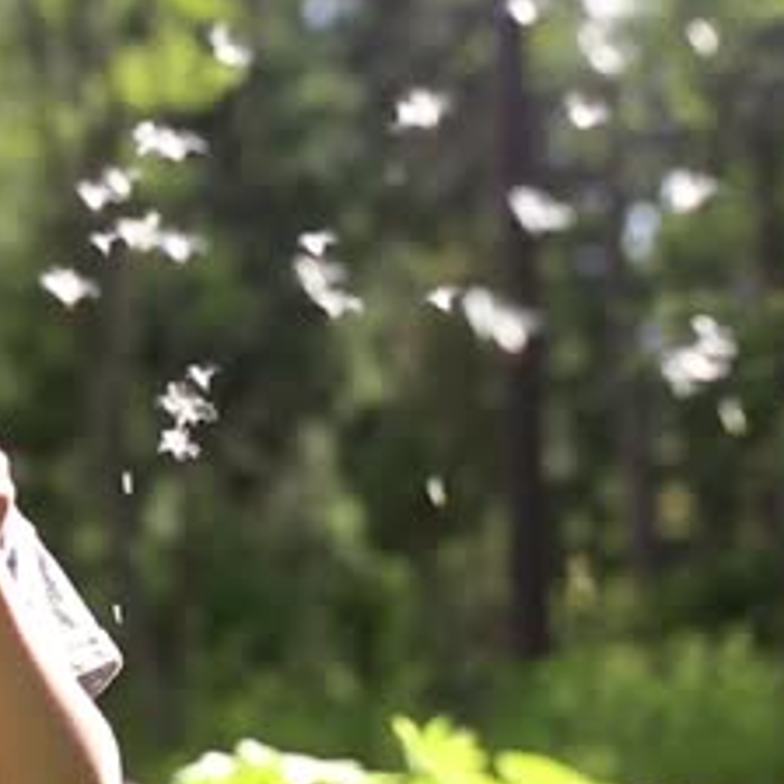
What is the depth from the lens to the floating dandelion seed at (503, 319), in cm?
277.9
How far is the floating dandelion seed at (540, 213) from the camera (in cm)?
311.3
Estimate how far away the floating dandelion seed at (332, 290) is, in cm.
250.4
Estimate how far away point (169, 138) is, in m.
2.430
